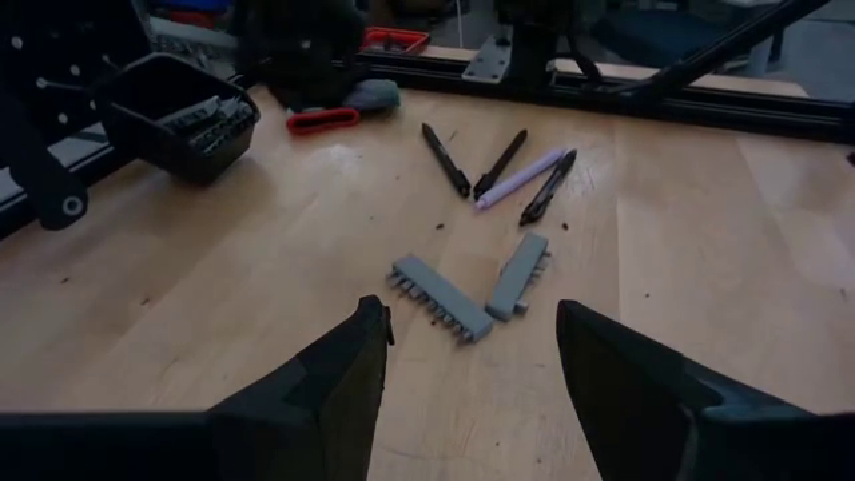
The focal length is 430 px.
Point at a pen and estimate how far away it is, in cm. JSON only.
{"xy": [456, 174], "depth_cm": 40.0}
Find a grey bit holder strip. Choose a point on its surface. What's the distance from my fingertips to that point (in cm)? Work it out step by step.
Where the fingertips would meet: pixel (470, 320), depth ≈ 11.0 cm
Grey bit holder strip: pixel (452, 307), depth ≈ 28.0 cm
Forward = object depth − fingertip depth = 28.0 − 11.0 = 17.0 cm
Right of the fingertips ≈ 0.4 cm
Down from the fingertips ≈ 2.2 cm
Distance = √(forward² + right² + down²) = √(17.0² + 0.4² + 2.2²) = 17.1 cm
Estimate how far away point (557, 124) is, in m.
0.494
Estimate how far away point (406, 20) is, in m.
2.211
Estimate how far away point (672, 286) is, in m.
0.304
